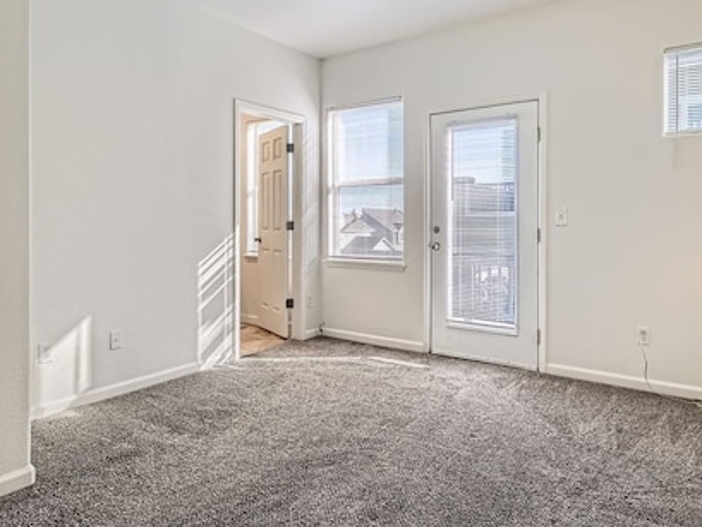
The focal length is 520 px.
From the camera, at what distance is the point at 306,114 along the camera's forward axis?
476 centimetres

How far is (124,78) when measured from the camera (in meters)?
3.38

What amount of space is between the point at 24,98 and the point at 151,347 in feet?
6.50

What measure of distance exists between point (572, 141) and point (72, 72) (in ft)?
10.7

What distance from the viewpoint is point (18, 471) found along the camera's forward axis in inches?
89.9

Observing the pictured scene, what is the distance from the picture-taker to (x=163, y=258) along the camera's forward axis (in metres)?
3.71

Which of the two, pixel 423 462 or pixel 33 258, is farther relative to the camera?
pixel 33 258

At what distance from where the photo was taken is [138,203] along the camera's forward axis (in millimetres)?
3531

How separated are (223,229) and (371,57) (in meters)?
2.01

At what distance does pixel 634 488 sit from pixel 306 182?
353cm

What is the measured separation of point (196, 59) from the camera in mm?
3802

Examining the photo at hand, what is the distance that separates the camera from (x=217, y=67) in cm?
395

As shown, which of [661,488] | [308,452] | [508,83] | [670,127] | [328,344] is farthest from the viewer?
[328,344]

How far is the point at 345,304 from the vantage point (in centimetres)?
489

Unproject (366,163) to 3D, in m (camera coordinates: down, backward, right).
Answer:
(-0.92, -4.71, 0.15)

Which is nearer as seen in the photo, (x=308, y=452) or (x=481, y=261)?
(x=308, y=452)

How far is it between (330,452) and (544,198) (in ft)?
7.58

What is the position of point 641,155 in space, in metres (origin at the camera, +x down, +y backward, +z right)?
(-0.71, -3.25, 1.90)

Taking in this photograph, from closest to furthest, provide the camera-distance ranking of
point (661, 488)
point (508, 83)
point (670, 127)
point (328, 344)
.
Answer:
1. point (661, 488)
2. point (670, 127)
3. point (508, 83)
4. point (328, 344)

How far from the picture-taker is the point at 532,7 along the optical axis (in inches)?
142

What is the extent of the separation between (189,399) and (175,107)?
2.01 metres

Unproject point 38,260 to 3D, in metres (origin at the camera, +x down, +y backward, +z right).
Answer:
(-0.03, -3.07, -1.78)

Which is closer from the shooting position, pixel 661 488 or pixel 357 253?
pixel 661 488
